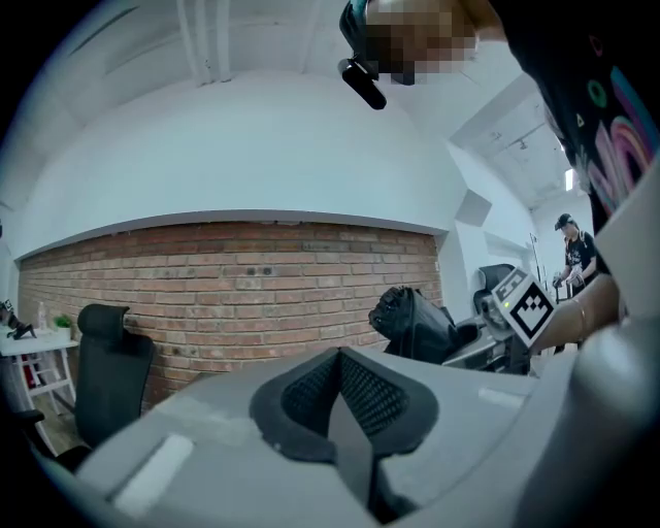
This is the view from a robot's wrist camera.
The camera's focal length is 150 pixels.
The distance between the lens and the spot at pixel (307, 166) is 26 inches.
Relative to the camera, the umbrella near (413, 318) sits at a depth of 7 inches.
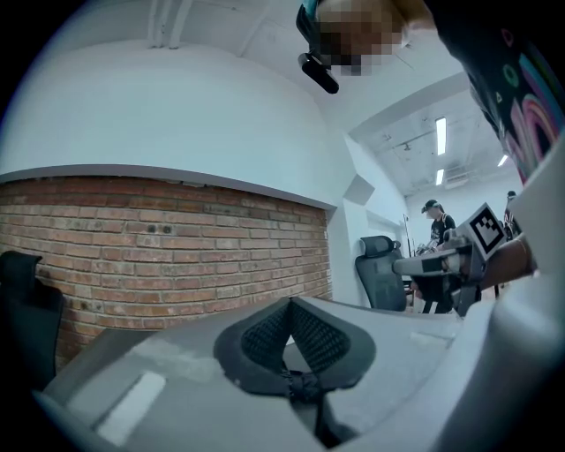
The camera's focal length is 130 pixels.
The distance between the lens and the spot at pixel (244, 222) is 28 inches.
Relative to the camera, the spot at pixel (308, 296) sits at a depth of 33 inches.
